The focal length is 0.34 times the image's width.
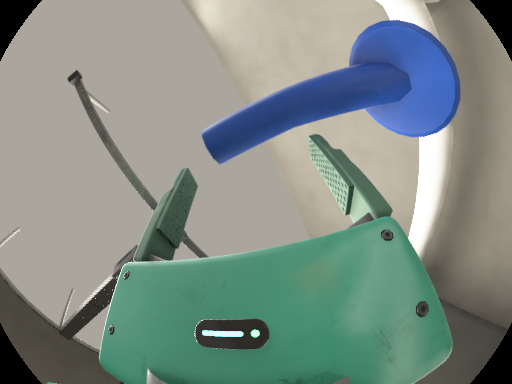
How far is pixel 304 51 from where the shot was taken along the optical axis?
40.0 centimetres

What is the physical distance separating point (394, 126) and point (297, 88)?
9.4cm

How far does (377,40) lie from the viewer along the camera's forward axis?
0.07 meters

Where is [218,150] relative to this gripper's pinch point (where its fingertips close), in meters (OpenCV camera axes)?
(-0.027, -0.011, 0.004)

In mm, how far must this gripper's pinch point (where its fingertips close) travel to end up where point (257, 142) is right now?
23

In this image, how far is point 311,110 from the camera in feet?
0.41

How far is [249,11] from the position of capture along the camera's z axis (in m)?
0.38

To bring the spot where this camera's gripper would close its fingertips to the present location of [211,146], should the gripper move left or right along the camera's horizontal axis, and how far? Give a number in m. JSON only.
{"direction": "left", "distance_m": 0.033}

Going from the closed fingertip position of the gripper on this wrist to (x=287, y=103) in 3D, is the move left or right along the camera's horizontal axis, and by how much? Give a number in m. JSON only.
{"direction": "right", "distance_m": 0.032}

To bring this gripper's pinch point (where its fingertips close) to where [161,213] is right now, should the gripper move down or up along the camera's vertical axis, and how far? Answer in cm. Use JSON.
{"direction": "down", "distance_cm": 3.9}

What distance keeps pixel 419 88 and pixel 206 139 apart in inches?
7.29

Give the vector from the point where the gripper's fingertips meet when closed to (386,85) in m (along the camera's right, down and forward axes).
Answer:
(0.104, -0.055, -0.057)

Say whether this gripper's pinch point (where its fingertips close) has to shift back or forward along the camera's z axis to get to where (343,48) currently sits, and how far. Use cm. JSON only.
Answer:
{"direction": "forward", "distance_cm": 16.2}

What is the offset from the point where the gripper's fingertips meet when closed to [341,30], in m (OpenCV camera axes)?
(0.226, -0.390, 0.123)

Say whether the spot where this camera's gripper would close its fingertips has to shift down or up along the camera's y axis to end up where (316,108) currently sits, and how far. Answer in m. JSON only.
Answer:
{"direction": "up", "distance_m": 0.042}

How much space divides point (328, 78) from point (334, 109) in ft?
0.09

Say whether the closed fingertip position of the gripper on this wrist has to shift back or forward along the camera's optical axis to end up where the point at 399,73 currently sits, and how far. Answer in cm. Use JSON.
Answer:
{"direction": "back", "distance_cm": 6.9}

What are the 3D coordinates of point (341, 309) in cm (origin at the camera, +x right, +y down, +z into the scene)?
(1.9, 2.7, 3.0)

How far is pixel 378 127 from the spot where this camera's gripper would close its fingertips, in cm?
47.3

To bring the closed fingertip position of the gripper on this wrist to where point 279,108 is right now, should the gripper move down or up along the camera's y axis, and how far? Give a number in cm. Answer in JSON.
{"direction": "up", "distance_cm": 4.5}
